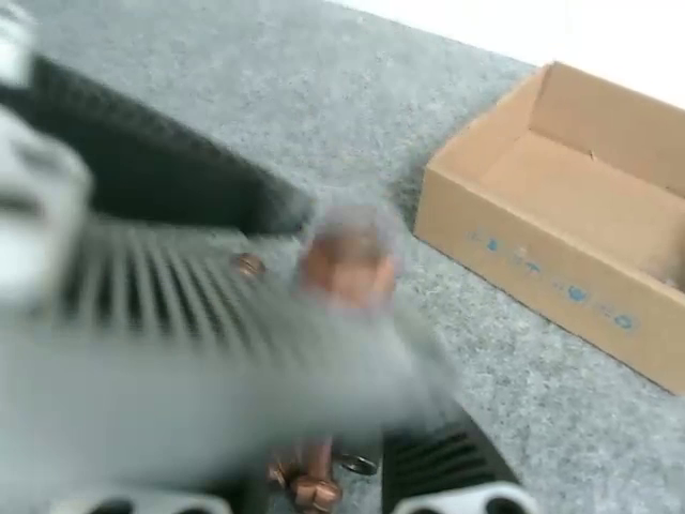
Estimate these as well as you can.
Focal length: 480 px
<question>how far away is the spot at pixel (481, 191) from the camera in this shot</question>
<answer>23.5 centimeters.</answer>
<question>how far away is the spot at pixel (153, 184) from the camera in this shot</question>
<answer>10.3 centimeters.</answer>
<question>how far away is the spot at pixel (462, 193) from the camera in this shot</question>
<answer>23.9 centimeters.</answer>
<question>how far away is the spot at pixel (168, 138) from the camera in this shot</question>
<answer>10.1 centimeters.</answer>
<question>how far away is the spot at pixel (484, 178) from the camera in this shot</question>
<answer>31.9 centimeters.</answer>
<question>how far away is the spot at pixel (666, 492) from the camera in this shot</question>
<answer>19.6 centimeters.</answer>
